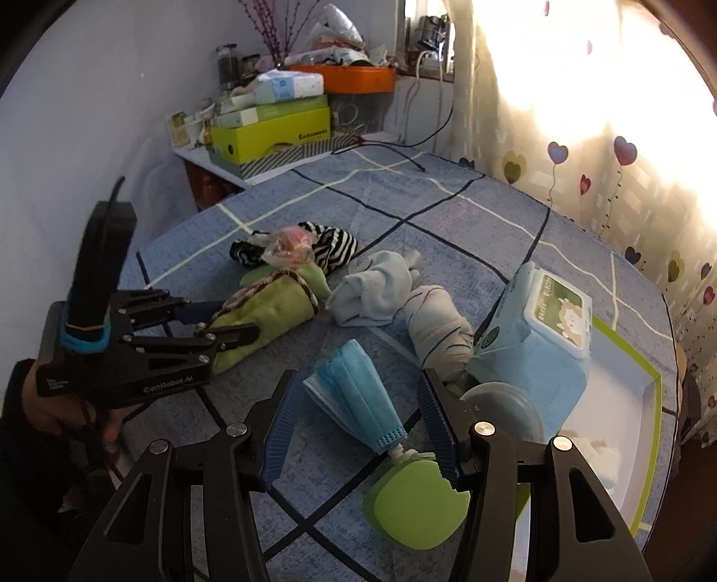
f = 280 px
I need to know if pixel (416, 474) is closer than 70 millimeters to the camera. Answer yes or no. No.
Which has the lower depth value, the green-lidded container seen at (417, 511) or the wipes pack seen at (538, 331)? The green-lidded container.
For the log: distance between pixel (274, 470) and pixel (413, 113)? Approx. 842 millimeters.
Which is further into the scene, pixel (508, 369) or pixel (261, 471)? Pixel (508, 369).
